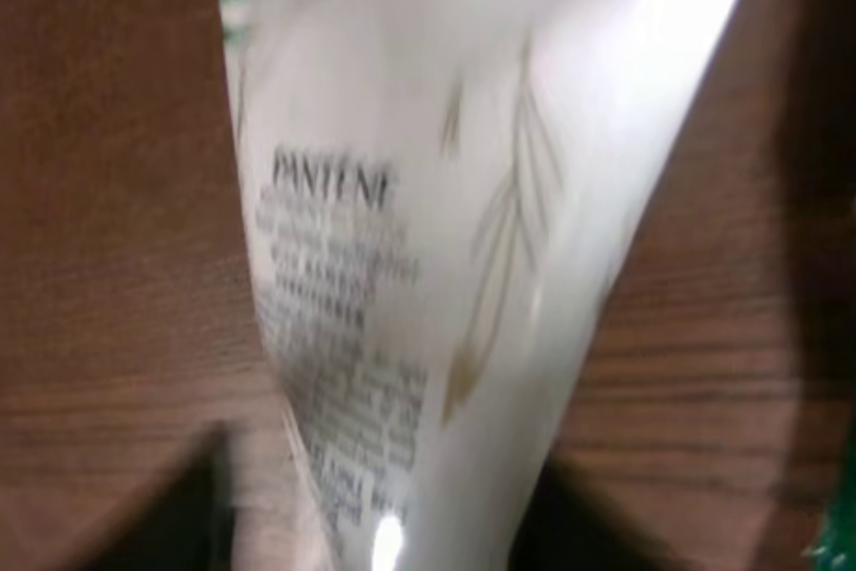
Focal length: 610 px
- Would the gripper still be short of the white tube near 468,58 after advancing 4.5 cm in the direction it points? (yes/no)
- No
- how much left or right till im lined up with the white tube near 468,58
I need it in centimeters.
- Right 1.6 cm
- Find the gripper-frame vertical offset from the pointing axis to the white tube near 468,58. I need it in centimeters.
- Up 5.6 cm
